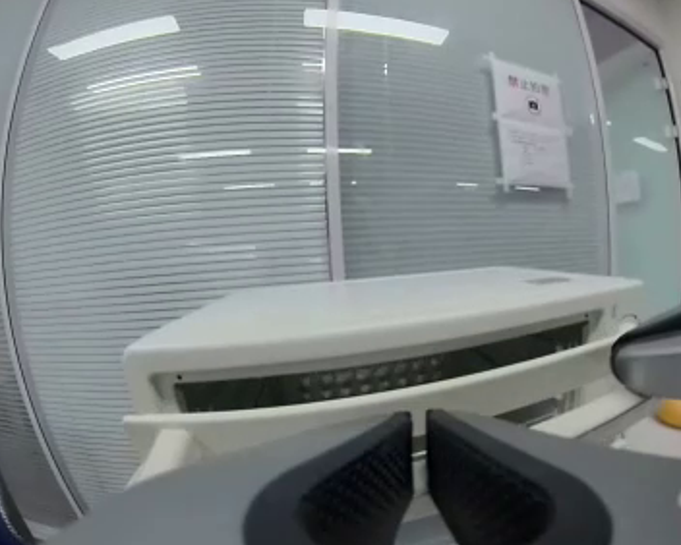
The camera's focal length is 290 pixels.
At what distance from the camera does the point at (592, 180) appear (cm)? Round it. Depth: 83 cm.
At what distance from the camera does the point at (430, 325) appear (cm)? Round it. Depth: 17 cm.
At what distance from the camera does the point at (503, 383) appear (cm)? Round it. Depth: 13 cm.
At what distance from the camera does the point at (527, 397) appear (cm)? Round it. Depth: 13 cm.
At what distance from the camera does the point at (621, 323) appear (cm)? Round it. Depth: 18 cm.
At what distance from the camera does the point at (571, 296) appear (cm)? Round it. Depth: 18 cm.
